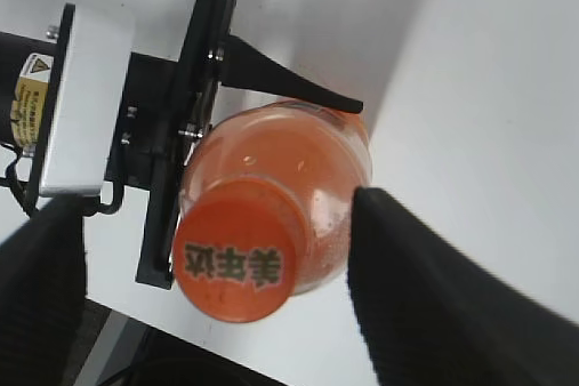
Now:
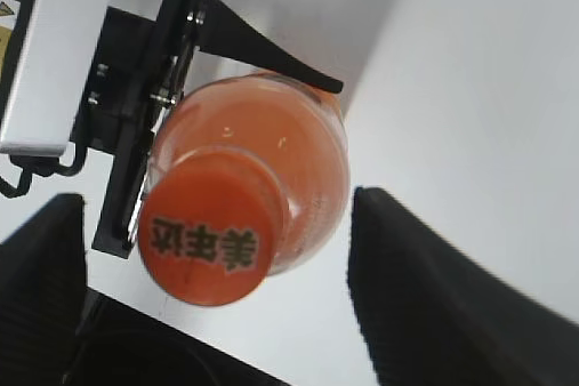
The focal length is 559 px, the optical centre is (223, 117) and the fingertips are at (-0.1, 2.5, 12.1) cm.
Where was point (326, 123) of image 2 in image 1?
[343, 144]
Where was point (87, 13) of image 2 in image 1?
[111, 64]
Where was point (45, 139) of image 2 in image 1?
[82, 181]
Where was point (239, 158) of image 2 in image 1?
[260, 183]
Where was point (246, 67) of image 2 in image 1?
[269, 97]
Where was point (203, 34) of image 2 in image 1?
[224, 70]
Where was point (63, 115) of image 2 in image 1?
[97, 158]
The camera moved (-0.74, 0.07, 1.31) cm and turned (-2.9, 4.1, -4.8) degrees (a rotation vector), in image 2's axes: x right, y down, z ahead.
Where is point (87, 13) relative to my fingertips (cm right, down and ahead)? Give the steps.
Match in image 1: (111, 64)
Lens distortion: small
With the camera's turn undone = (111, 64) rotated by (2.9, -4.1, 4.8) degrees = (74, 23)
Shift in x = 74 - 87 = -13 px
Pixels from centre = 74 - 223 = -149 px
Depth = (focal length * move right - pixels from centre * move ahead) / shift = (559 * (-0.74) - (-149) * 1.31) / (-13) = (-413.66 - (-195.19)) / (-13) = -218.47 / (-13) = 16.8 cm
Right of the camera = (x - centre x) * depth / focal length = (87 - 223) * 16.8 / 559 = -4.1 cm
Down from the camera = (y - centre y) * depth / focal length = (13 - 117) * 16.8 / 559 = -3.1 cm
From the fingertips = (right, down, depth) - fingertips = (-4.1, -3.1, 16.8) - (-0.1, 2.5, 12.1) = (-4.0, -5.6, 4.7) cm
Between the fingers? no
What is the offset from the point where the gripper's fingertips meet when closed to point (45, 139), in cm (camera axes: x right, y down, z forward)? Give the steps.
Match in image 1: (82, 181)
Lens distortion: small, but the shift is too small to rely on once the turn is undone
Depth ≈ 18.4 cm
Right of the camera = (x - centre x) * depth / focal length = (45 - 223) * 18.4 / 559 = -5.9 cm
Down from the camera = (y - centre y) * depth / focal length = (139 - 117) * 18.4 / 559 = 0.7 cm
From the fingertips = (right, down, depth) - fingertips = (-5.9, 0.7, 18.4) - (-0.1, 2.5, 12.1) = (-5.8, -1.8, 6.3) cm
Between the fingers? no
